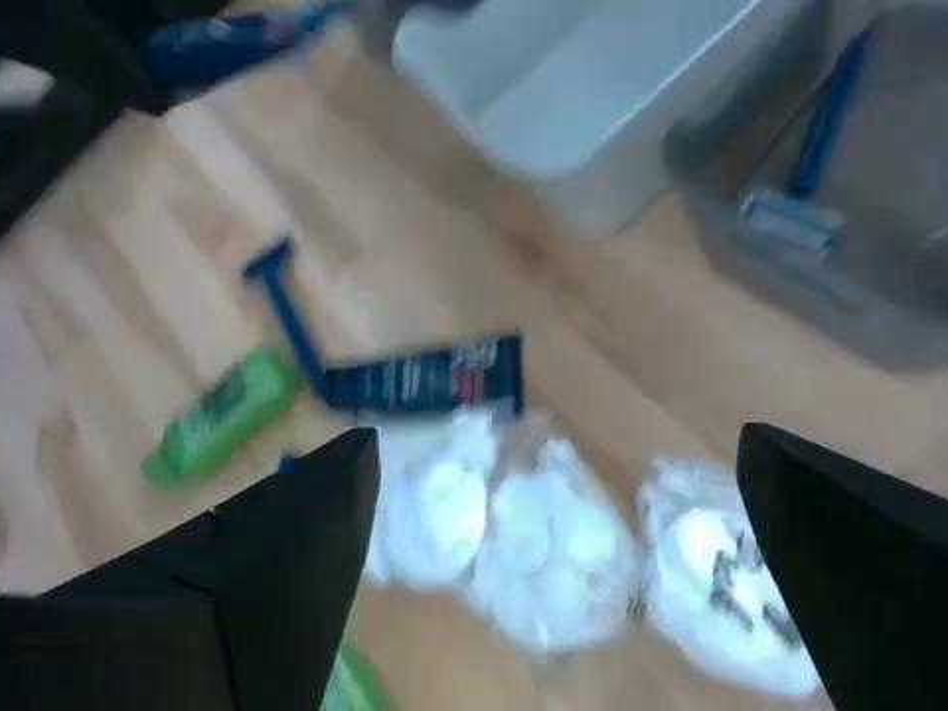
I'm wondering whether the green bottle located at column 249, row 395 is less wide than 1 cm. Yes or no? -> No.
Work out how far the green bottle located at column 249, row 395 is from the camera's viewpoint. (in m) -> 0.350 m.
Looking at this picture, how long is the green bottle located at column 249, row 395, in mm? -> 101 mm.
